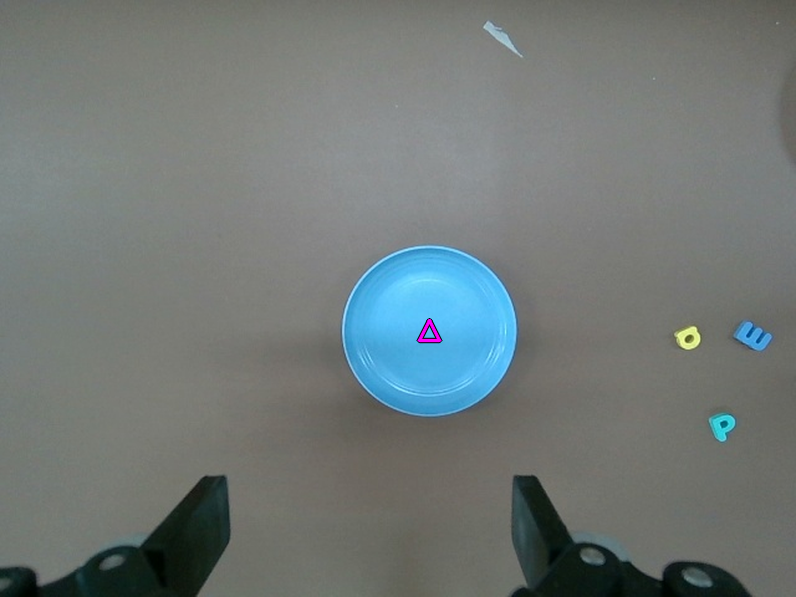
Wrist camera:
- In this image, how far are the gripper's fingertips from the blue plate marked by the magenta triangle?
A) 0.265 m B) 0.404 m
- B) 0.404 m
